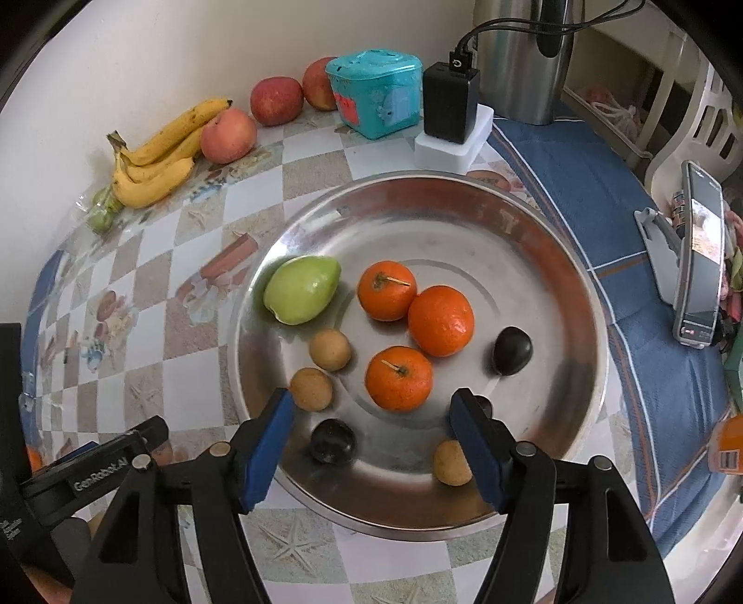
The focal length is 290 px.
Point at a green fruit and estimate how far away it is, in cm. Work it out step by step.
Pixel: (300, 288)
Opposite edges: (273, 314), (333, 258)
Apparent size = √((333 − 273)² + (314 − 258)²) = 82 px
Physical size ≈ 5.2 cm
Depth = focal length × physical size / apparent size = 290 × 5.2 / 82 = 18.4 cm
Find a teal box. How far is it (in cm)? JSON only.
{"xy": [375, 84], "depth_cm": 19.6}
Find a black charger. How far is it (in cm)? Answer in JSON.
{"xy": [450, 84], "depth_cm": 15.2}
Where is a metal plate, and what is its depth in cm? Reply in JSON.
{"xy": [463, 233], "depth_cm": 20.1}
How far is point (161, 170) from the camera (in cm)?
27.6
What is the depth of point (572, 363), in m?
0.15
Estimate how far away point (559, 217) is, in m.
0.20
